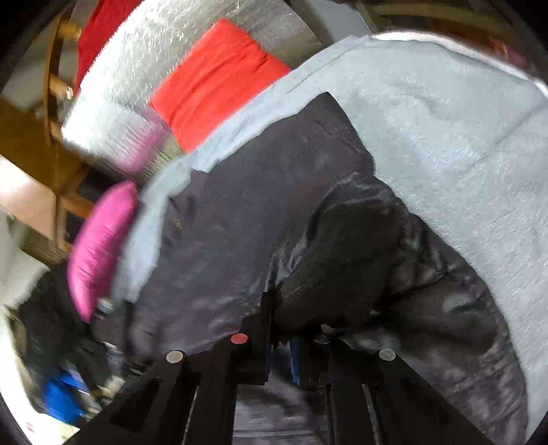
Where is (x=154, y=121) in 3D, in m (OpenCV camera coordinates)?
(-0.470, -0.446, 0.611)

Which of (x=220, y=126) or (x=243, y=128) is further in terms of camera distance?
(x=220, y=126)

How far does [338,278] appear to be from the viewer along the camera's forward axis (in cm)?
9.5

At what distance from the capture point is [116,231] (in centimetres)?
40.2

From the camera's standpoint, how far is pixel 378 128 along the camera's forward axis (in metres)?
0.15

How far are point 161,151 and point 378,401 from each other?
3.128 feet

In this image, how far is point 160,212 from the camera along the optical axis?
43.0 cm

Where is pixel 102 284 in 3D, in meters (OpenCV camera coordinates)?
(-0.509, 0.130, 0.449)

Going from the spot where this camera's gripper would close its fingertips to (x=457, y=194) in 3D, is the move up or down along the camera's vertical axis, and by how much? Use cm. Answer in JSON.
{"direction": "up", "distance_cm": 6.5}

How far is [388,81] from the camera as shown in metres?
0.17

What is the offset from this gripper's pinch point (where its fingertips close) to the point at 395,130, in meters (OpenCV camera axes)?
(0.097, -0.128, 0.013)

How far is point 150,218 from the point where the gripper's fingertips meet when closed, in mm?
440

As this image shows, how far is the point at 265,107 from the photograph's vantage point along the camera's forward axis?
0.33 meters

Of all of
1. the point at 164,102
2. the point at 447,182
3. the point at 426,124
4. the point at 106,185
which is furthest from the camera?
the point at 106,185

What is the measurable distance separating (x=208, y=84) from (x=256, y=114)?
275 mm

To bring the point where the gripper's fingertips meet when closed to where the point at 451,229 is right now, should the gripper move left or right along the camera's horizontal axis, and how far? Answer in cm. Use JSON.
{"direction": "right", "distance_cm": 10.0}

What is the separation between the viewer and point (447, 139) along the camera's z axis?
0.355 feet

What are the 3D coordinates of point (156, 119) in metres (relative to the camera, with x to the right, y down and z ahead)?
(-0.457, -0.451, 0.606)

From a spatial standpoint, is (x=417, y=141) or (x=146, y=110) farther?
(x=146, y=110)

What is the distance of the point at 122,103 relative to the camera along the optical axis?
0.49 m

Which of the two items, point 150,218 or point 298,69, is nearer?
point 298,69

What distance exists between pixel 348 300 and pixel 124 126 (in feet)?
3.00

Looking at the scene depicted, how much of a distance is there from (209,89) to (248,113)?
0.734 ft

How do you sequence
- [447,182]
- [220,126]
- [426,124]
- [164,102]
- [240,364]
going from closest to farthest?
1. [240,364]
2. [447,182]
3. [426,124]
4. [220,126]
5. [164,102]

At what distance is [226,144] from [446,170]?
0.36 meters

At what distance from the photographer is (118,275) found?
1.570 feet

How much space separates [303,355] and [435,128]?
0.599 feet
